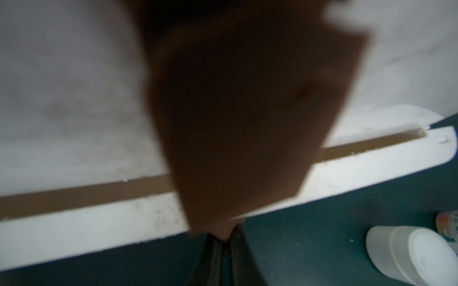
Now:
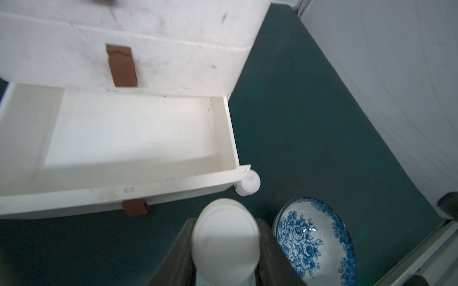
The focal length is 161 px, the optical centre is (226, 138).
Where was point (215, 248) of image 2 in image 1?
moved
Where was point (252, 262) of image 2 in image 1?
moved
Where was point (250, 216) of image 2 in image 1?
moved
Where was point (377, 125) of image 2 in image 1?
out of view
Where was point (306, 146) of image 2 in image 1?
out of view
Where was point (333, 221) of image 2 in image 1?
out of view
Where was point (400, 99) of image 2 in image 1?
out of view
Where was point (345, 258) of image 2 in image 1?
out of view
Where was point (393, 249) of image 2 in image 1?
out of view
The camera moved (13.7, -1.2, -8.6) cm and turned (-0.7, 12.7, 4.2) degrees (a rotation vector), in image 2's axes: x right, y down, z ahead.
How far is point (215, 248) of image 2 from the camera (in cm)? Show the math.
In image 1: it moved, so can't triangulate
Estimated depth ≈ 7.5 cm
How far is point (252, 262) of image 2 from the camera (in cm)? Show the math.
In image 1: it moved, so can't triangulate
Estimated depth ≈ 7.5 cm
